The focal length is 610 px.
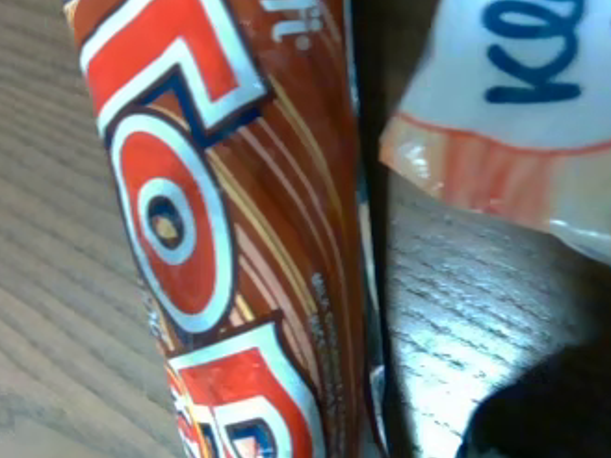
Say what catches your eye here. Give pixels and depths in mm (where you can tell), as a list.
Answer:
- red chocolate bar (212, 243): 72 mm
- Kleenex pack (604, 76)

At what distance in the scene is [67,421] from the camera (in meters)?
0.142

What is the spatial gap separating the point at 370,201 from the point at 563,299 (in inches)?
1.17

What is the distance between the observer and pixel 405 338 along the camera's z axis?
0.331 ft

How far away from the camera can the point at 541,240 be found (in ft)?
0.292

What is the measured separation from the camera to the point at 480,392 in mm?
98

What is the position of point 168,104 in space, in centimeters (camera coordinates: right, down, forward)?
(-1.6, -1.4, 6.9)

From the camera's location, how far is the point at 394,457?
108 mm

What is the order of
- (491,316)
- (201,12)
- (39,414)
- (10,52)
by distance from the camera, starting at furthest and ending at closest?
(39,414) > (10,52) > (491,316) > (201,12)

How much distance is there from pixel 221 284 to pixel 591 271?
5.0cm

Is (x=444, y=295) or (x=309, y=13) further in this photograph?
(x=444, y=295)

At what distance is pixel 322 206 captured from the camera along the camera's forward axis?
0.248ft

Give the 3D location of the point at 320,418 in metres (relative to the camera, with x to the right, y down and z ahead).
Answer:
(0.002, 0.024, 0.079)

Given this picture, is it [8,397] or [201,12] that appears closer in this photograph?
[201,12]

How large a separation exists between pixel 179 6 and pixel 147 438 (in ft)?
0.327

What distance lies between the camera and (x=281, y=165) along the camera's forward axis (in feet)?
0.235

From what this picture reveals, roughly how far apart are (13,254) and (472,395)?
10.3 cm

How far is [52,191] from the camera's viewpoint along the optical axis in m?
0.123
